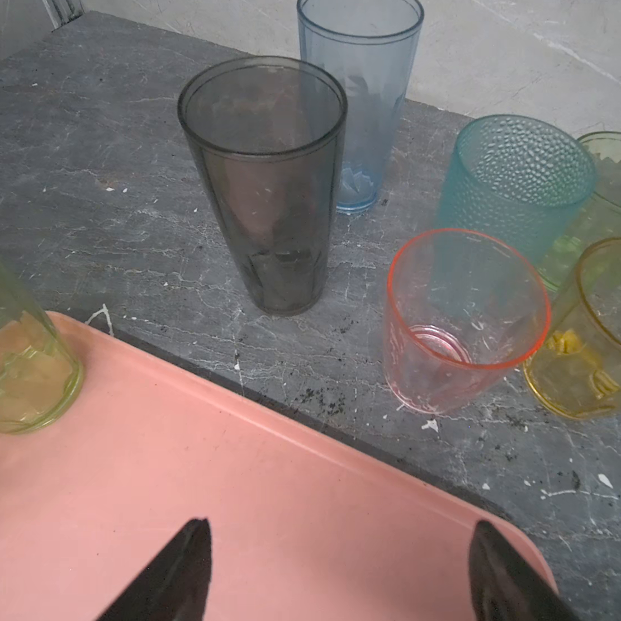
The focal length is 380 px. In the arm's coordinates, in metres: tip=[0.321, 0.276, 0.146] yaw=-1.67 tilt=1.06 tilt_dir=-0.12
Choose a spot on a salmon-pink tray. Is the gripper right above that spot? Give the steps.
Salmon-pink tray: at (339, 550)
Spot straight below the gripper: (325, 565)
Error right in the image ≈ 0.008 m
Error up in the image ≈ 0.007 m
Image right, in the arm's axes = (cos(yaw), sin(yaw)) = (cos(-1.67), sin(-1.67)) = (-0.099, -0.995)
Image up, in the arm's axes = (-sin(yaw), cos(yaw)) = (0.995, -0.099)
Move = error right × image right + error up × image up = 0.008 × (-0.099, -0.995) + 0.007 × (0.995, -0.099) = (0.006, -0.009) m
Goal = tip + move = (0.321, 0.276) + (0.006, -0.009) = (0.327, 0.267) m
Distance to move = √(0.006² + (-0.009)²) = 0.011 m
Lined up (within 0.02 m)? 0.011 < 0.02, so yes
